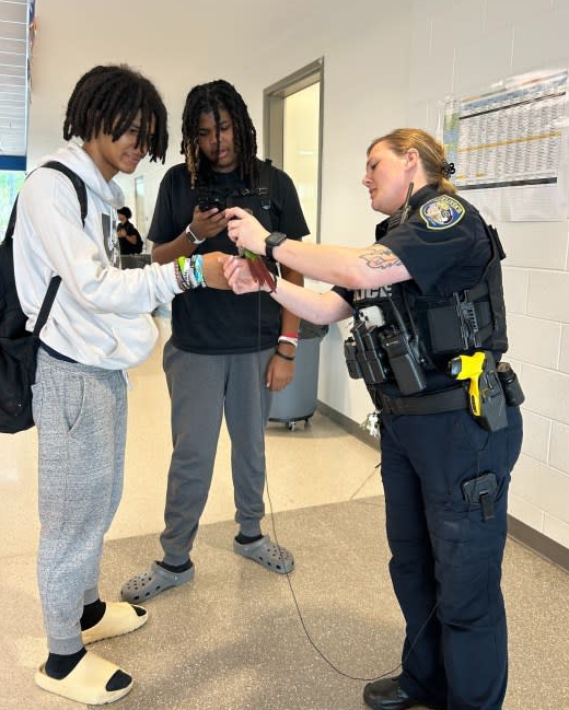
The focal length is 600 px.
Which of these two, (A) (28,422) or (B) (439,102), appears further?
(B) (439,102)

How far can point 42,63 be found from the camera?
568 centimetres

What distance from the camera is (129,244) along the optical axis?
733cm

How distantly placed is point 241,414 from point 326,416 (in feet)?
7.30

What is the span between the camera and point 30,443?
12.3 ft

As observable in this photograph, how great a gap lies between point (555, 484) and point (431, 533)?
1.30m

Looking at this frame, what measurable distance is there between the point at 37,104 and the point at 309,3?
5.35 metres

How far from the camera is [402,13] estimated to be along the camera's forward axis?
319 cm

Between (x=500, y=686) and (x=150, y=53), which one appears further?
(x=150, y=53)

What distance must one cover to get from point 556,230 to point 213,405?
1.49 metres

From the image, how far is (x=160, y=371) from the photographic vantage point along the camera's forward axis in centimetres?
575

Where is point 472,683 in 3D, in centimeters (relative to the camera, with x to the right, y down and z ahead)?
(43, 75, 138)

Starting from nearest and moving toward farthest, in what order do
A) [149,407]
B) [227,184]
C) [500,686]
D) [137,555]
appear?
[500,686]
[227,184]
[137,555]
[149,407]

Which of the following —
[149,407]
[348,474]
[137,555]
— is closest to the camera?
[137,555]

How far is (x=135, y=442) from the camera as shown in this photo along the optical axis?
3825mm

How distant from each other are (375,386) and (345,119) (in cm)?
285

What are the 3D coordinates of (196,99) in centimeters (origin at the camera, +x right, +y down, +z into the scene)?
(-30, -86, 200)

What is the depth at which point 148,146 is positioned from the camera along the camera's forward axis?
1586 millimetres

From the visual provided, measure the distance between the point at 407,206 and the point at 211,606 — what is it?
1546mm

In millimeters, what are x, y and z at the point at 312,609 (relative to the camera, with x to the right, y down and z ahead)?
(98, 895, 2119)

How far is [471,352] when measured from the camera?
4.41 ft

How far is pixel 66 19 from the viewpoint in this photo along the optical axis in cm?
432

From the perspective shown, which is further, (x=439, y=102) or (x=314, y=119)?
(x=314, y=119)
